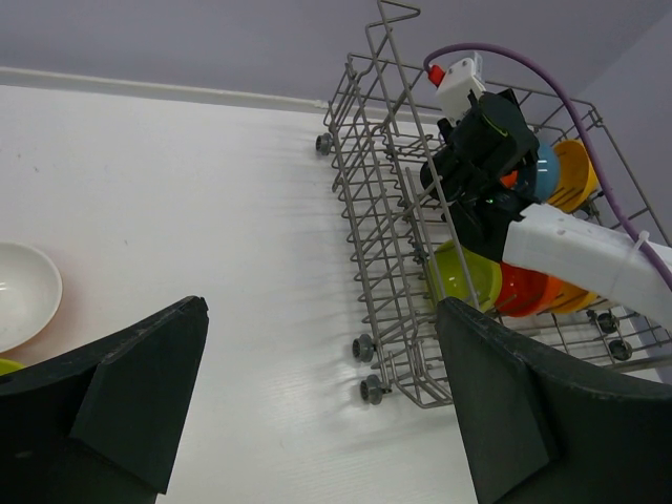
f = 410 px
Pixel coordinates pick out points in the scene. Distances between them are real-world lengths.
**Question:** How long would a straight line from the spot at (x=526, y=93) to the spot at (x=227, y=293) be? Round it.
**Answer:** It comes to 0.71 meters.

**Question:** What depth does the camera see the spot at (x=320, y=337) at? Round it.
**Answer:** It's 0.52 meters away.

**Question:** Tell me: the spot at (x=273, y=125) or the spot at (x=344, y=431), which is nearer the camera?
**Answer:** That would be the spot at (x=344, y=431).

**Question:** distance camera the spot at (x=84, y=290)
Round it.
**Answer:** That's 0.45 meters.

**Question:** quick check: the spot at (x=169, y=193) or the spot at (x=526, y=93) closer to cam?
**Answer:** That's the spot at (x=169, y=193).

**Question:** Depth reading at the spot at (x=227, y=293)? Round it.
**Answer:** Depth: 0.51 meters.

